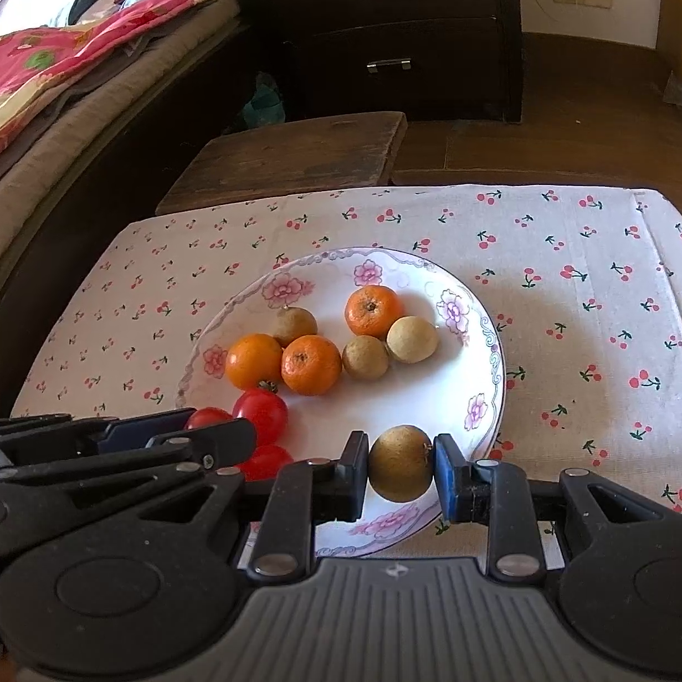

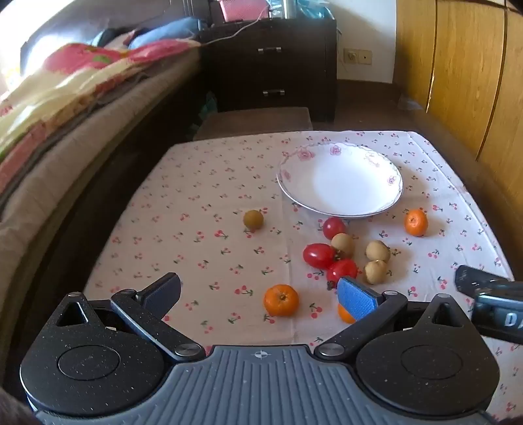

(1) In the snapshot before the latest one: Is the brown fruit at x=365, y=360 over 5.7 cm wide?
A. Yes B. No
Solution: B
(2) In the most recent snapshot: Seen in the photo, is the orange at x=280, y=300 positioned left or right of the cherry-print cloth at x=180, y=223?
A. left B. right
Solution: B
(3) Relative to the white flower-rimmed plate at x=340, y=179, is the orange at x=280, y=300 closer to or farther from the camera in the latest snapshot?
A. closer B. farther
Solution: A
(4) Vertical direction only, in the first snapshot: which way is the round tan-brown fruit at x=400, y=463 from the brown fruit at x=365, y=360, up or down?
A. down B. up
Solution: A
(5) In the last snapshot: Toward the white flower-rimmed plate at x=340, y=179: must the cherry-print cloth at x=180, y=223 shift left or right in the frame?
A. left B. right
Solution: B
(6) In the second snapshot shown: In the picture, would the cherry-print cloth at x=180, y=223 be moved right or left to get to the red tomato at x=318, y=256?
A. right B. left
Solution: A
